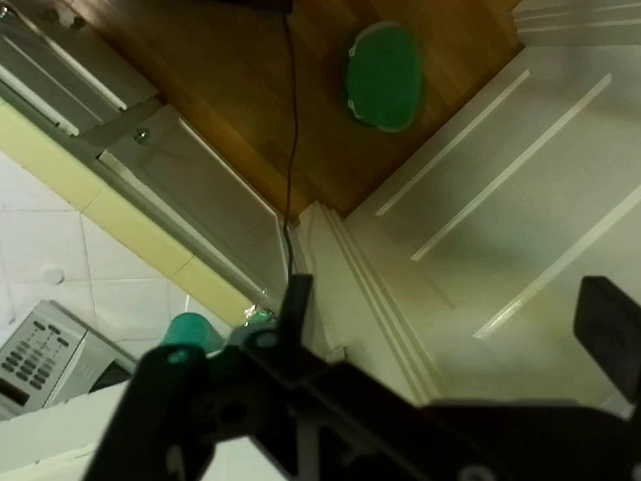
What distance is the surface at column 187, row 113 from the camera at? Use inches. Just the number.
59.7

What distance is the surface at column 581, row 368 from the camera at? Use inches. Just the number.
26.0

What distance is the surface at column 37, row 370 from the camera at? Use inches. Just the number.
24.6

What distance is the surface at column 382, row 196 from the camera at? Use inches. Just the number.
63.7

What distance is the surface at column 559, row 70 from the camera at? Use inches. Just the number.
50.2

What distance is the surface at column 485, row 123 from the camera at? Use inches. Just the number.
55.9

